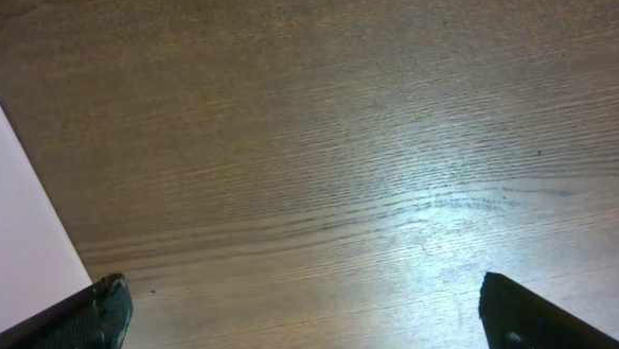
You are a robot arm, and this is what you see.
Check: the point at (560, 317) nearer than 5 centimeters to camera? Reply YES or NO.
NO
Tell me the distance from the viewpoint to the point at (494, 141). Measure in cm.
21.5 centimeters
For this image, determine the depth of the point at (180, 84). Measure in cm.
18.1 centimeters
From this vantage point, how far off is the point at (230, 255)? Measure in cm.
23.3 centimeters
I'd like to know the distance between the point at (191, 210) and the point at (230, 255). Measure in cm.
4.2 centimeters
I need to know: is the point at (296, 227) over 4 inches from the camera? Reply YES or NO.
YES
